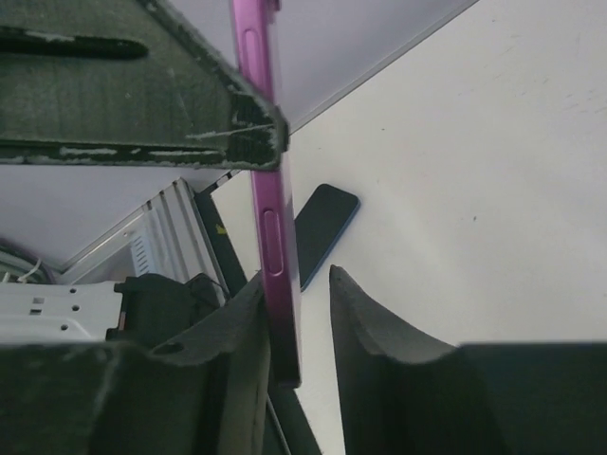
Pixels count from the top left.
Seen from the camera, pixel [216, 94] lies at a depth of eight centimetres.
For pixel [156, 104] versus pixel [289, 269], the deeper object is pixel [289, 269].
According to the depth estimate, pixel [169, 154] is eight centimetres from the camera.
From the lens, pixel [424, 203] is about forty-five centimetres away.
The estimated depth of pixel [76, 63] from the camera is eight centimetres.
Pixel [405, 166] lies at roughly forty-eight centimetres from the camera.
